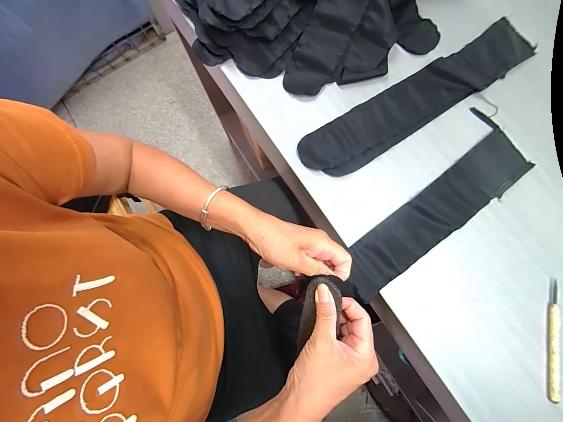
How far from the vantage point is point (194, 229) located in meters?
0.460

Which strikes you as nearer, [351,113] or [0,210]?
[0,210]

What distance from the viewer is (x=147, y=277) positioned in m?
0.270

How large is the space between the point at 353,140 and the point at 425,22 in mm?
247

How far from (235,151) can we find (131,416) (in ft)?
3.443

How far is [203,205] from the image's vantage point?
0.996 feet

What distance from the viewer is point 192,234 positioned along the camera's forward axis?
1.503 feet

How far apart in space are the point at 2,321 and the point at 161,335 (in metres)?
0.139

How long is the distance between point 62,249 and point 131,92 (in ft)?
4.365

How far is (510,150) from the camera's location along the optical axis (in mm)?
366

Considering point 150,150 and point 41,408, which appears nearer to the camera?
point 41,408

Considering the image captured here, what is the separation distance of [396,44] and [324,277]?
387 millimetres

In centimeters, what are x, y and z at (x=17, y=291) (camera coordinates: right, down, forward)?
(-18.0, 5.5, 16.9)

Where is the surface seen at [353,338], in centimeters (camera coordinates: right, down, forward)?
(7.6, 13.4, 25.9)

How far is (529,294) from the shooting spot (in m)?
0.332

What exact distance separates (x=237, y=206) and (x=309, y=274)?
11.6 centimetres

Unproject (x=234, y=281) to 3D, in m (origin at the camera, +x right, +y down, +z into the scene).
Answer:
(-0.087, 0.130, 0.456)

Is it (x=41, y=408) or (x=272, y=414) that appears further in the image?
(x=272, y=414)

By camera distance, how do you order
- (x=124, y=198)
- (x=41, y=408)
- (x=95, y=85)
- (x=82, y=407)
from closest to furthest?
(x=41, y=408)
(x=82, y=407)
(x=124, y=198)
(x=95, y=85)

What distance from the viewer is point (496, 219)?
34.9 centimetres

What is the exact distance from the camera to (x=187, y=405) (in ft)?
1.072

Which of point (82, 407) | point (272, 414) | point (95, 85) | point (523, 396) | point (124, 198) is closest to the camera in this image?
point (82, 407)

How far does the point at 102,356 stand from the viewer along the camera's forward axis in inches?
8.76
